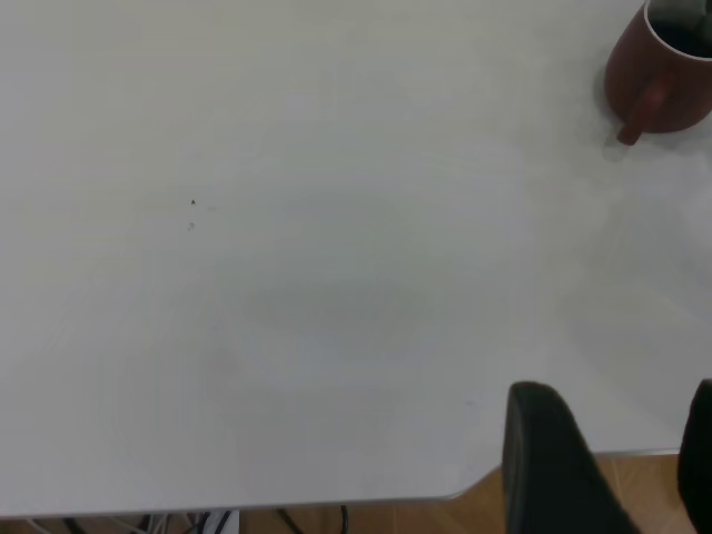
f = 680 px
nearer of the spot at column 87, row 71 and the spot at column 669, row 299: the spot at column 669, row 299
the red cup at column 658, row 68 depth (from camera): 0.505 metres
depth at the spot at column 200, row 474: 0.453 metres
